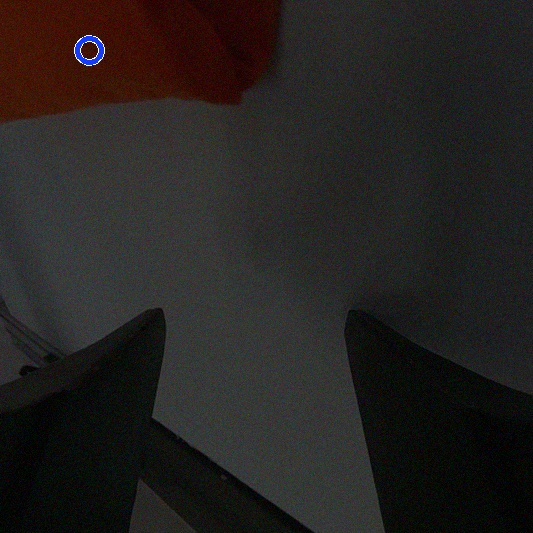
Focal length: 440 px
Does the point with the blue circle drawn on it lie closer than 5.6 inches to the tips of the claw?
yep
